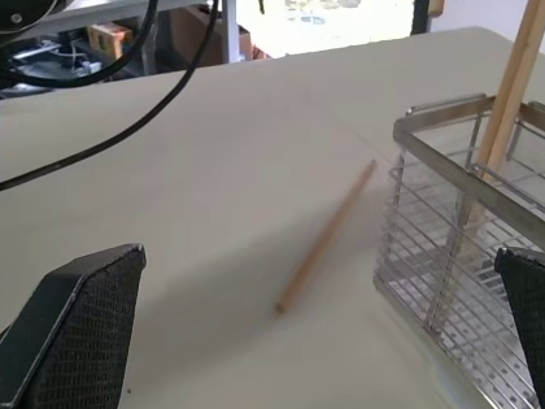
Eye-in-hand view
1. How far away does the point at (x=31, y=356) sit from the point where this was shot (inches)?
2 in
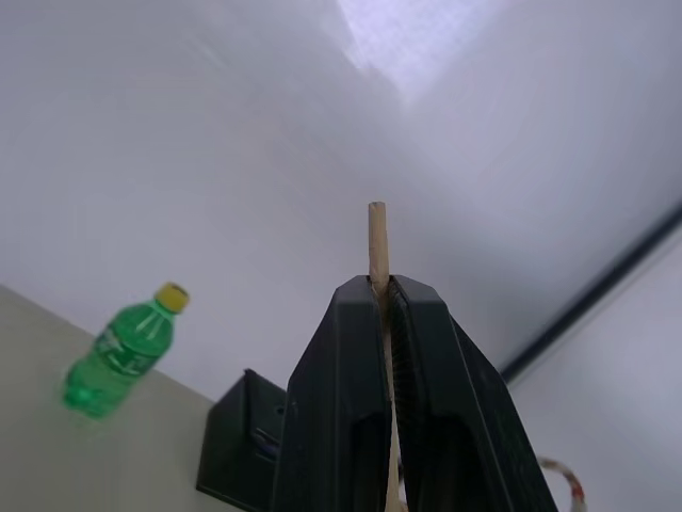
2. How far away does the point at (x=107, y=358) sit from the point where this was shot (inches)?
17 in
